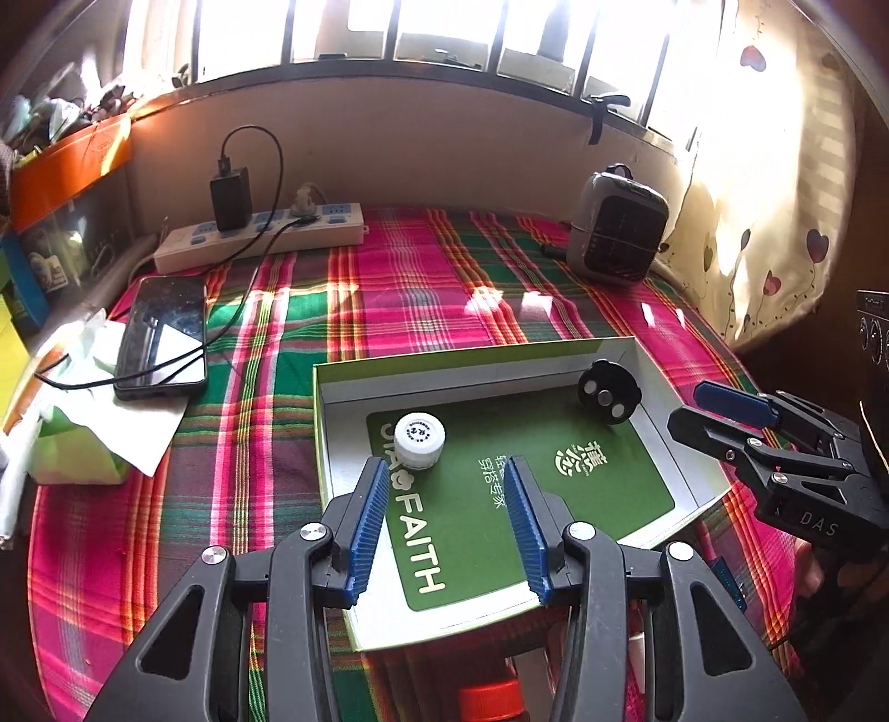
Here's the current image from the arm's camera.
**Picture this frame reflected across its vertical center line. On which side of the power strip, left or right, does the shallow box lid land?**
left

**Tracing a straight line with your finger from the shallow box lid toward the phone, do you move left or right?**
left

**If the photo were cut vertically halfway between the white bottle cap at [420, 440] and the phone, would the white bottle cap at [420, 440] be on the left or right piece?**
right

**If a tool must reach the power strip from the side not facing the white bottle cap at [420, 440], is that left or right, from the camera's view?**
left

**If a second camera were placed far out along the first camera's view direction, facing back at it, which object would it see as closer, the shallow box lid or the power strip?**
the power strip

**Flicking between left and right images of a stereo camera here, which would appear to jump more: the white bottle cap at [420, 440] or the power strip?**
the white bottle cap

